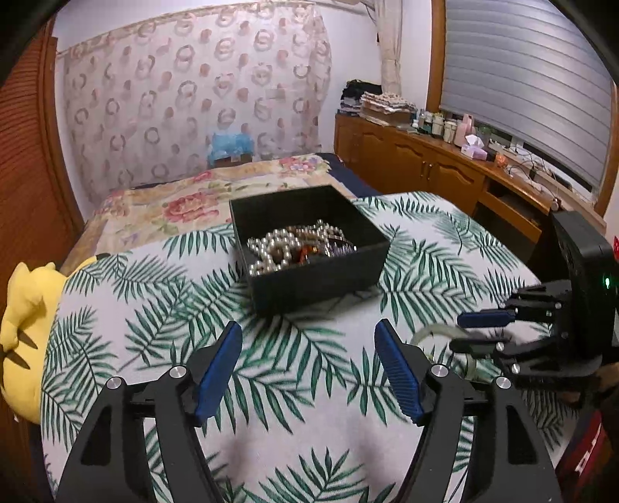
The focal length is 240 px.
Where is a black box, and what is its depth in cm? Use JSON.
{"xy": [293, 287], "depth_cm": 19.2}
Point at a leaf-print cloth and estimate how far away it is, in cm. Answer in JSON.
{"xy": [308, 423], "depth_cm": 14.1}
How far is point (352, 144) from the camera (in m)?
1.875
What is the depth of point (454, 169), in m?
1.080
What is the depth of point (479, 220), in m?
1.101
